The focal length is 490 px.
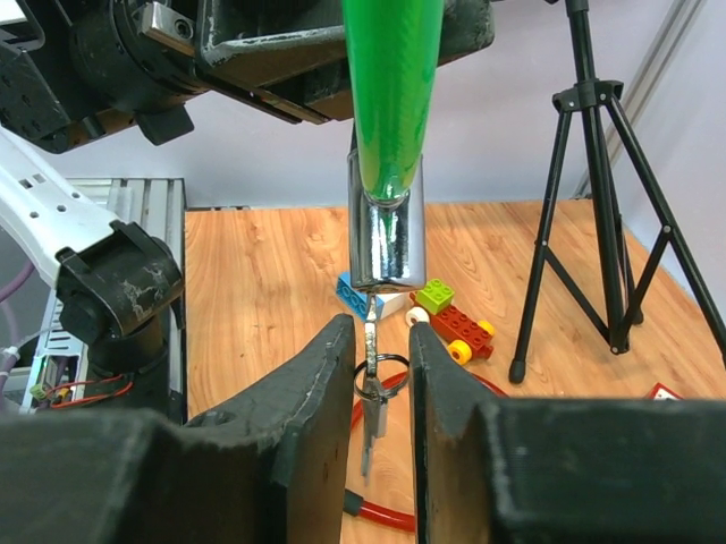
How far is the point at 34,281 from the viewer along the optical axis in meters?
0.55

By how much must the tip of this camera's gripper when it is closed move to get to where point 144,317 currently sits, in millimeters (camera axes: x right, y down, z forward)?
(-181, 20, 258)

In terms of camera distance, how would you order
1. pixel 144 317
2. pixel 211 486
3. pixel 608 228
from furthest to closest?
pixel 608 228
pixel 144 317
pixel 211 486

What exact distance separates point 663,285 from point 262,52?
0.75 meters

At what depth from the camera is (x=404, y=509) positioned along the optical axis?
426 millimetres

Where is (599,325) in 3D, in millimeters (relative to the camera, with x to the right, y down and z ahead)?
(274, 62, 543)

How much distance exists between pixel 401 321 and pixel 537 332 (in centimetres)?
17.6

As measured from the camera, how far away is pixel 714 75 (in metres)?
0.66

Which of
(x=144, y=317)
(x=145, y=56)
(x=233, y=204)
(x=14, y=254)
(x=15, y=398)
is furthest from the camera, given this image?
(x=233, y=204)

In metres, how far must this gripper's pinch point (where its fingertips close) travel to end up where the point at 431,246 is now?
0.56

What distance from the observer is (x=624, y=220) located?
84.3cm

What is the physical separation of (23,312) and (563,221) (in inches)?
29.38

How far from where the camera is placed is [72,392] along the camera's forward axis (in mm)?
464

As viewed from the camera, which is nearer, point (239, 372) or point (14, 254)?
point (239, 372)

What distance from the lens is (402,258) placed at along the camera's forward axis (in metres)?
0.12

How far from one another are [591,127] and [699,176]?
13.38 inches

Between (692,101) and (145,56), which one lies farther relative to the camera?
(692,101)

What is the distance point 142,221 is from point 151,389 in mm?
265

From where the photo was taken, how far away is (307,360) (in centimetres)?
10.7

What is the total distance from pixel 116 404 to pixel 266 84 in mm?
387

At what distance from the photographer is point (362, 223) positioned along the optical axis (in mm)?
125

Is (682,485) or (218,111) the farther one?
(218,111)

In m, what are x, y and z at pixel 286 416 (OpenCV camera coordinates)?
(-0.012, 0.023, 0.080)

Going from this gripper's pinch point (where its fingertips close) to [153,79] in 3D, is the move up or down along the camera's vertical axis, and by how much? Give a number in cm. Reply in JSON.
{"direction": "up", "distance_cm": 10.4}

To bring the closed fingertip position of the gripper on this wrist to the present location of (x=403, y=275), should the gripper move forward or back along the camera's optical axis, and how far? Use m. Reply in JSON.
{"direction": "back", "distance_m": 0.026}

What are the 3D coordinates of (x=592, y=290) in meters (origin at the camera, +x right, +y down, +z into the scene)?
(0.330, 0.027, 0.675)

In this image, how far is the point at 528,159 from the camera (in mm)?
824
